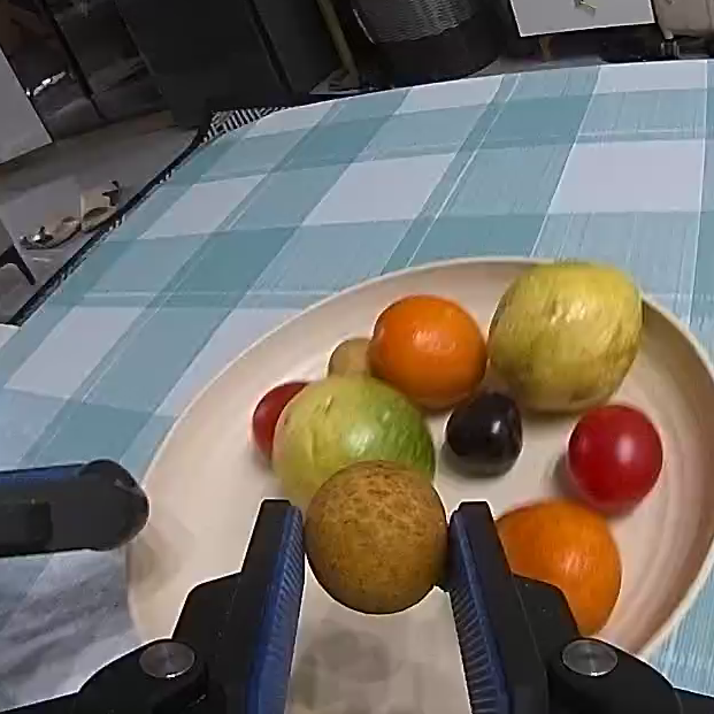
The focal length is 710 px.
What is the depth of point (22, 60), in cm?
271.1
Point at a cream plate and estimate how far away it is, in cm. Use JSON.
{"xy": [697, 388], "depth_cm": 21.5}
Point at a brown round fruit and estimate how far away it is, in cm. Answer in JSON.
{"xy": [377, 537], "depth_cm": 12.2}
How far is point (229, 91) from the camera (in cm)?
223.7
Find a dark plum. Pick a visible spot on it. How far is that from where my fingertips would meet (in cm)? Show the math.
Where the fingertips would meet: at (378, 549), depth ≈ 12.9 cm
Dark plum: at (484, 436), depth ≈ 23.3 cm
Forward = object depth − fingertip depth = 23.3 − 12.9 = 10.4 cm
Right of the fingertips ≈ 3.6 cm
Down from the fingertips ≈ -0.9 cm
Total distance = √(forward² + right² + down²) = √(10.4² + 3.6² + (-0.9)²) = 11.0 cm
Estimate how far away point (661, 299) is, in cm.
28.6
